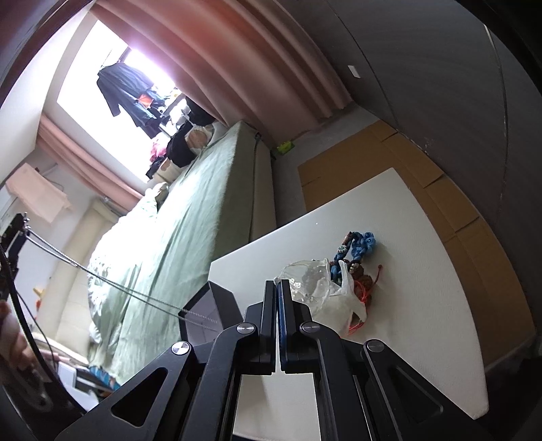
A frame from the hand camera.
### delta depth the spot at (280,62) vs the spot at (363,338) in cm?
Estimated 88.7 centimeters.

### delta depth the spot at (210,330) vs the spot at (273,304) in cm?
Estimated 25.2 centimeters.

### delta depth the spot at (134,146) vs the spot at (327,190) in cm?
Estimated 73.5 centimeters.

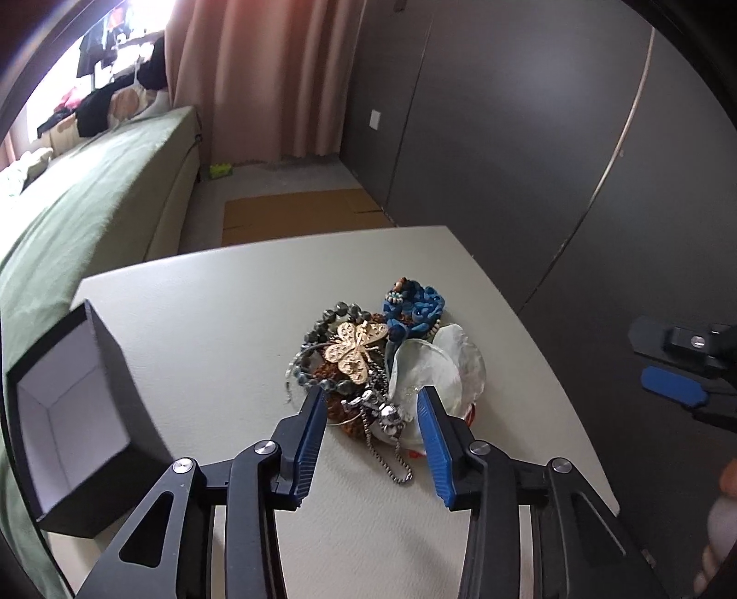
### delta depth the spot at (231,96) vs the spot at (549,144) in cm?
Estimated 50.2 centimeters.

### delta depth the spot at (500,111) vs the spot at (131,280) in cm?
Estimated 29.2 centimeters.

